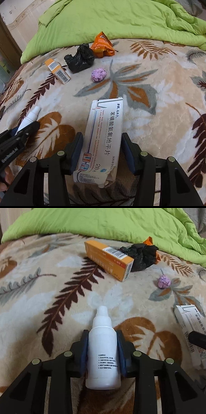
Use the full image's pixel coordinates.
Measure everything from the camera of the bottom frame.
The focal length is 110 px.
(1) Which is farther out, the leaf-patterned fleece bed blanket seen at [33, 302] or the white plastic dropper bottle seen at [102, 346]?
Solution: the leaf-patterned fleece bed blanket
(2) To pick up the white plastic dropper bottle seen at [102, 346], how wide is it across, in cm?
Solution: about 2.6 centimeters
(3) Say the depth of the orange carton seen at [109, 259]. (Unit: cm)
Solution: about 18.4 centimeters
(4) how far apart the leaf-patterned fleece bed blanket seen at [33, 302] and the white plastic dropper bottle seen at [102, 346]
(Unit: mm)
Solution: about 122 millimeters
